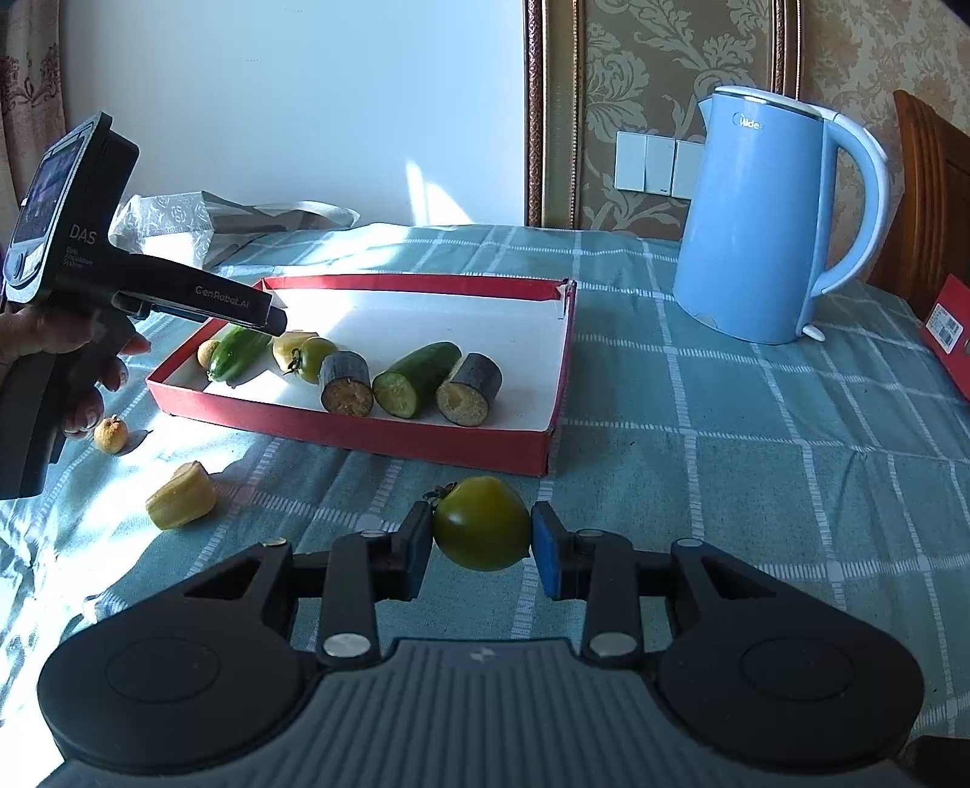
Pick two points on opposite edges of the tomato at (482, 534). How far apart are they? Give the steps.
True size ~ 3.0 cm
Endpoints: (482, 476), (482, 571)
Size in the image = 571 - 476 = 95 px
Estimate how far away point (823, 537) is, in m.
0.203
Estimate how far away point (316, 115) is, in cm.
65.7
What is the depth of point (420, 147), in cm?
67.8
